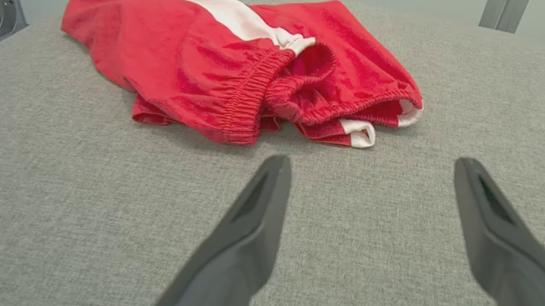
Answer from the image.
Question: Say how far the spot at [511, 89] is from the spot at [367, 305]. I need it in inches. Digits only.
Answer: 9.4

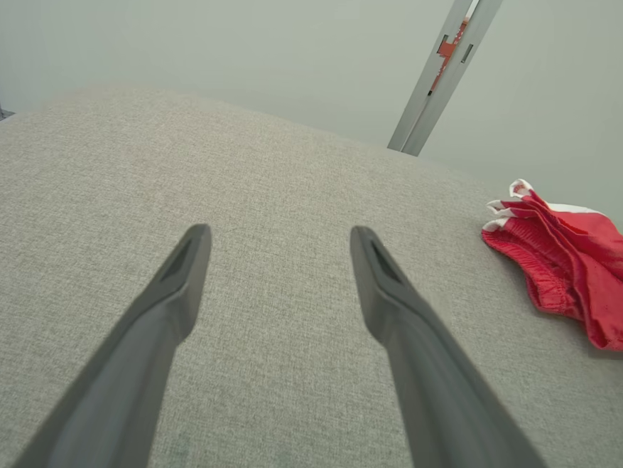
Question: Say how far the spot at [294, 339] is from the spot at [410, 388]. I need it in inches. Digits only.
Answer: 5.7

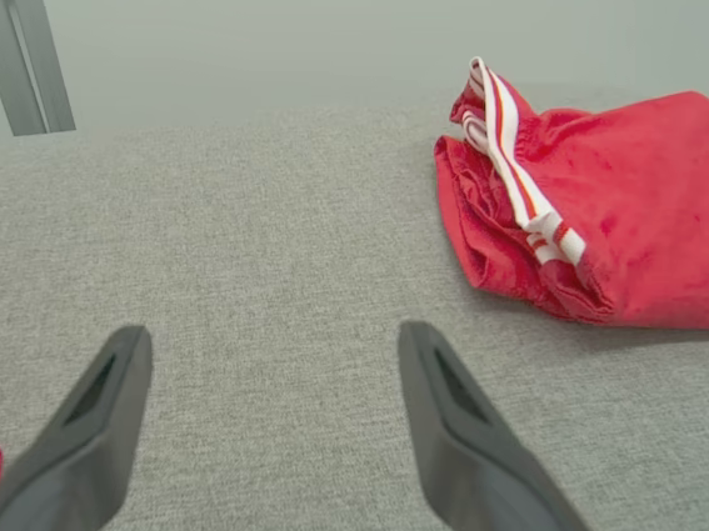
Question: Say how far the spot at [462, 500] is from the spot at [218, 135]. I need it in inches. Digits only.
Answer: 13.7

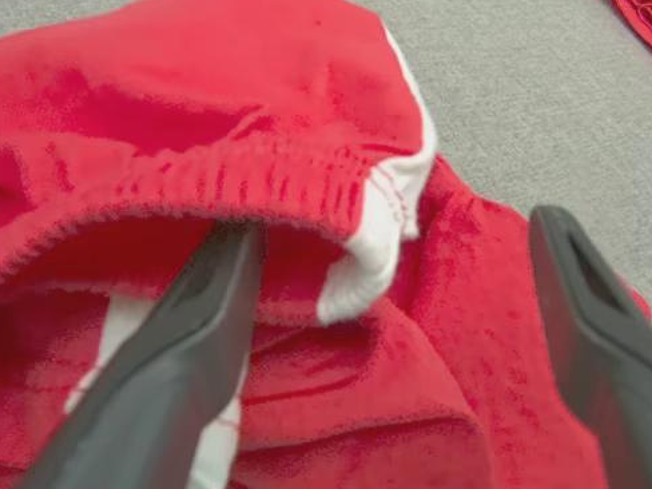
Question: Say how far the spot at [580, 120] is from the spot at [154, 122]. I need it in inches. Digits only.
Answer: 8.6

